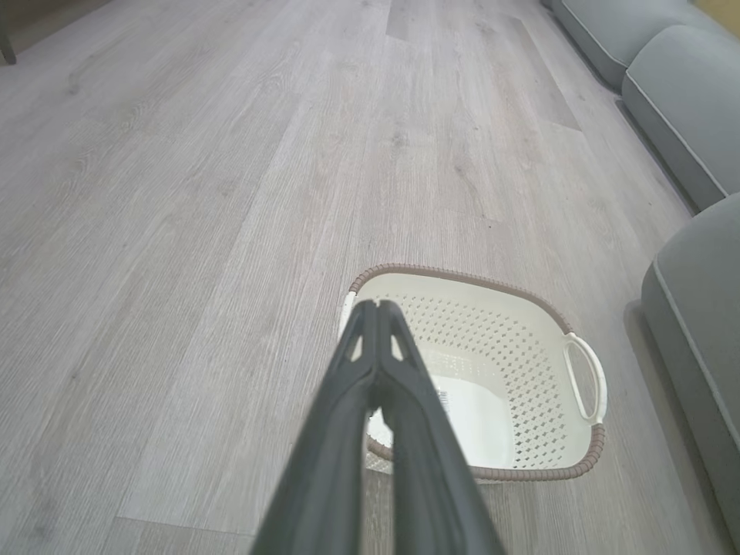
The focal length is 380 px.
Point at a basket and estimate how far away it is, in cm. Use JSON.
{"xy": [495, 340], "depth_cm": 57.0}
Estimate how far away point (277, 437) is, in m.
0.469
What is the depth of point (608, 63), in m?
1.718
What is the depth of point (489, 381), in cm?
57.8
